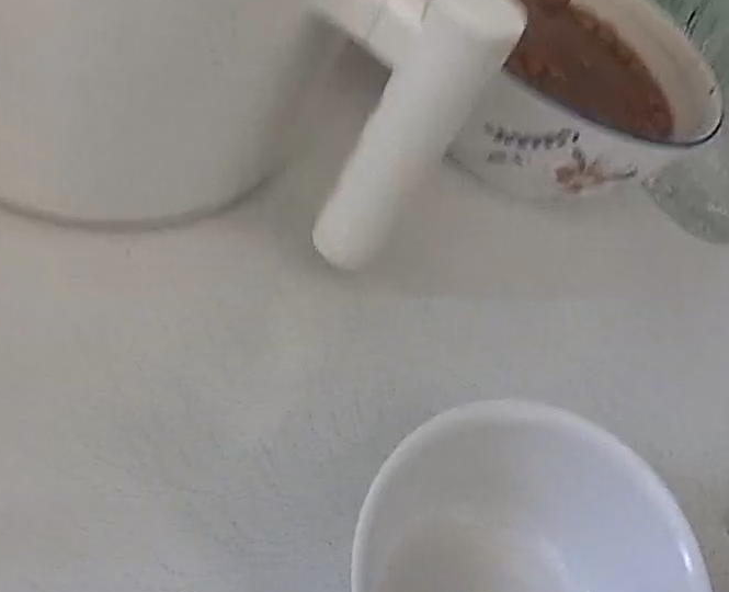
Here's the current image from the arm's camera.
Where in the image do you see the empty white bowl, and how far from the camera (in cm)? column 538, row 530, 26.6 cm
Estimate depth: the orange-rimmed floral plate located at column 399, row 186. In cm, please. I'd need a view that shows the orange-rimmed floral plate, and this one doesn't.
